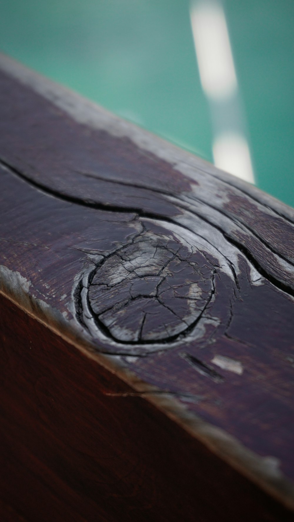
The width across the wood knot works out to 4.0 centimeters.
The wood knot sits 15.6 centimeters from the camera.
